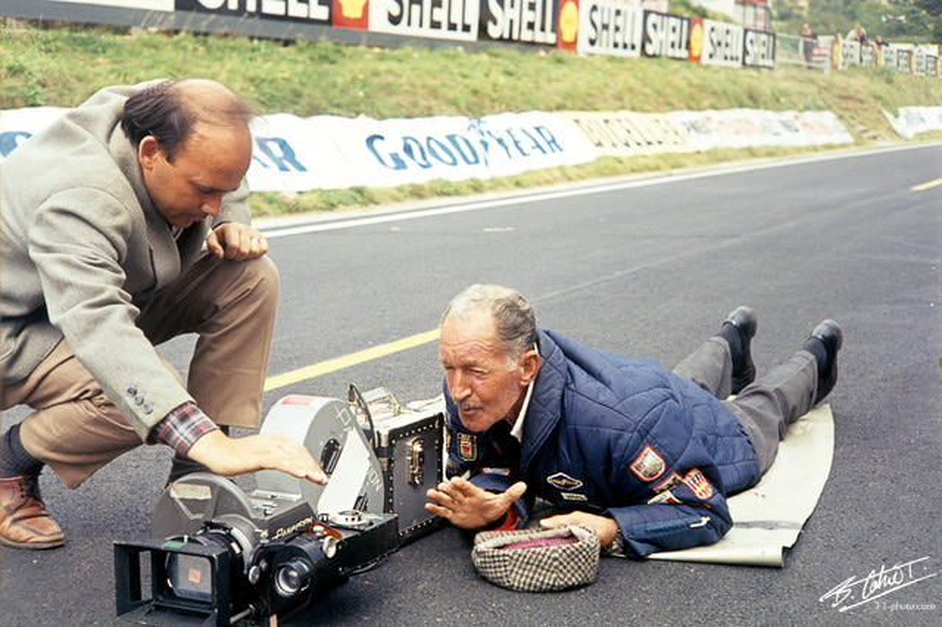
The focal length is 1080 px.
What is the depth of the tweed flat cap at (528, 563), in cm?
318.6
